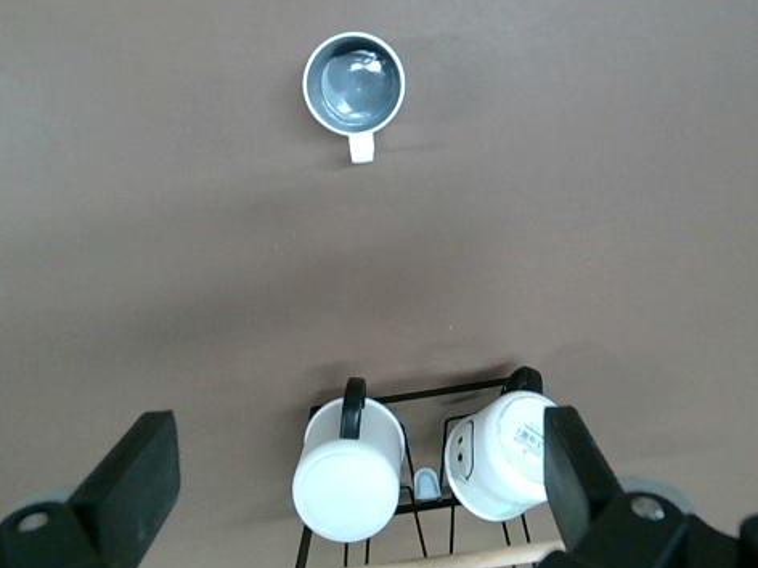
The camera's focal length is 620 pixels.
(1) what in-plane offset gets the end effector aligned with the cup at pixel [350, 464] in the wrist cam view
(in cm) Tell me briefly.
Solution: Slide 2.7 centimetres left and 19.4 centimetres down.
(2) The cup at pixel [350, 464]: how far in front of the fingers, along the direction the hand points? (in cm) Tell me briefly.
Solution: 31.0 centimetres from the fingertips.
